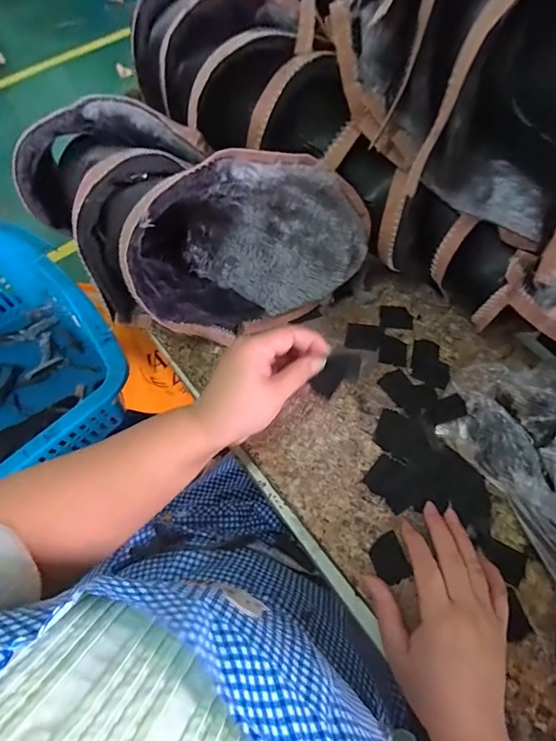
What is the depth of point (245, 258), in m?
0.351
